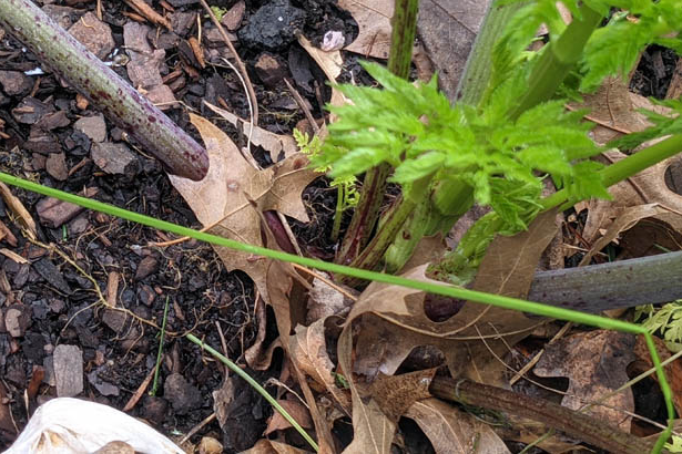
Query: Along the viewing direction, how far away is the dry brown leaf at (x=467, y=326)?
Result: 0.559 m.
